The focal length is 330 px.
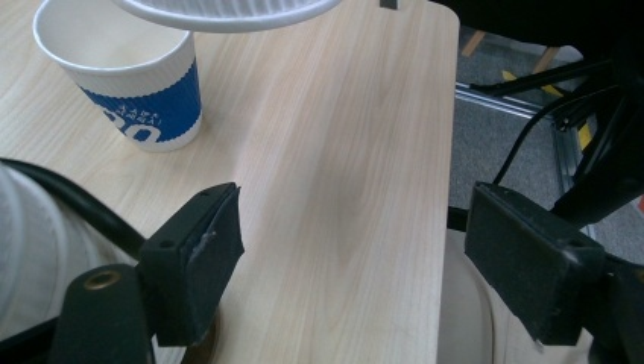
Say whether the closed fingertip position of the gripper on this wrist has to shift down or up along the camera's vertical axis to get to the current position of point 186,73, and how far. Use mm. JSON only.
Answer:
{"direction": "up", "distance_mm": 73}

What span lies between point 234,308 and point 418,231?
0.461 ft

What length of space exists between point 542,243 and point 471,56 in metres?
1.499

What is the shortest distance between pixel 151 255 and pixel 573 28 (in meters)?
1.547

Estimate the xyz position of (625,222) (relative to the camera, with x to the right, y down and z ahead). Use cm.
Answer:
(99.5, 13.2, 107.6)

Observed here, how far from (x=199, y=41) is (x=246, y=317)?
0.249 m

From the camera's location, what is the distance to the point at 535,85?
115.4 centimetres

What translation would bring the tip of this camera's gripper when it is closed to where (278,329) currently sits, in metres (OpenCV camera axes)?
(-0.037, 0.084, 0.089)

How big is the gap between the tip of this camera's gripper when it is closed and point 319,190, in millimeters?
139

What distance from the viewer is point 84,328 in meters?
0.051

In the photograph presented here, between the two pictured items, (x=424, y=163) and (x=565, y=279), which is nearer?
(x=565, y=279)

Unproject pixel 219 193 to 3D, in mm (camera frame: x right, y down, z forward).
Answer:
(-28, 3, 91)

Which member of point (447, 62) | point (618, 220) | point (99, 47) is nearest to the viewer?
point (99, 47)

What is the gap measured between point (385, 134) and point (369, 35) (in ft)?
0.418

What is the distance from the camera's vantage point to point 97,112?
0.838ft

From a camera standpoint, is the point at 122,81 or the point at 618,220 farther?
the point at 618,220

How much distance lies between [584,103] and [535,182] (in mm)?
332

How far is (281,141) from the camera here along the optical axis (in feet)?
0.880

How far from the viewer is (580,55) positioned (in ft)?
4.125

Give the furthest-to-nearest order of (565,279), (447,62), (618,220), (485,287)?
(618,220), (447,62), (485,287), (565,279)

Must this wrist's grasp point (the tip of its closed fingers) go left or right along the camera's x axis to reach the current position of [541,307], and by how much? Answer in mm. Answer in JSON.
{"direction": "right", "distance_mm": 32}

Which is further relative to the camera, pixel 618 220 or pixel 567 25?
pixel 567 25

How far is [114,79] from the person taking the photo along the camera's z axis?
0.169 meters

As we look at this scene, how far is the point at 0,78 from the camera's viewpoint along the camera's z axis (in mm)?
257

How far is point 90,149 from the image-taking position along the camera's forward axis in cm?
24.0

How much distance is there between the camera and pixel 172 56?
0.177m

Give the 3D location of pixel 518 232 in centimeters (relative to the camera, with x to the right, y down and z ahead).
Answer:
(4.1, 1.0, 6.8)
